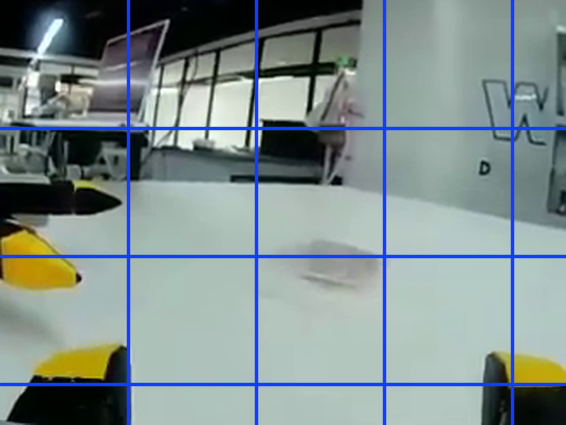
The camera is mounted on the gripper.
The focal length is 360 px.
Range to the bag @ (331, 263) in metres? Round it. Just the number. 0.3
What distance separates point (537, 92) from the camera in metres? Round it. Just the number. 2.4
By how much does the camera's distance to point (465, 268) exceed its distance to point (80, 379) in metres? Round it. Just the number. 0.3
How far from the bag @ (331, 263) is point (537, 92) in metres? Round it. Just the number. 3.1
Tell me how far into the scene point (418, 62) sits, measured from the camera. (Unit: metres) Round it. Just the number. 3.0
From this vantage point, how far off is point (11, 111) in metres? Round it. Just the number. 3.8
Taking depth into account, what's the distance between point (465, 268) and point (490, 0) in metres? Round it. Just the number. 3.5
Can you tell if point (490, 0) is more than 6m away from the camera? no
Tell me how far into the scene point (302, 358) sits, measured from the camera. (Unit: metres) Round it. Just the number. 0.2
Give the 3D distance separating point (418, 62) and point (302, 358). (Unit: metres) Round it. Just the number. 3.3
